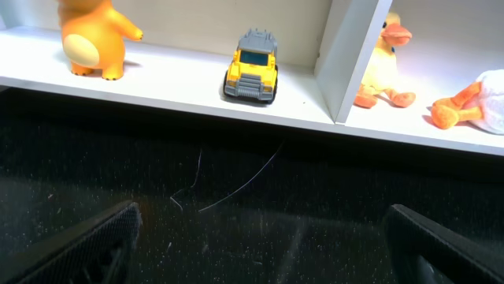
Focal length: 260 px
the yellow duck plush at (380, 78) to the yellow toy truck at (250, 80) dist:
0.187 m
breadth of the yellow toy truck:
0.055 m
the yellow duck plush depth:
0.347 m
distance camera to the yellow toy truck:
0.294 m
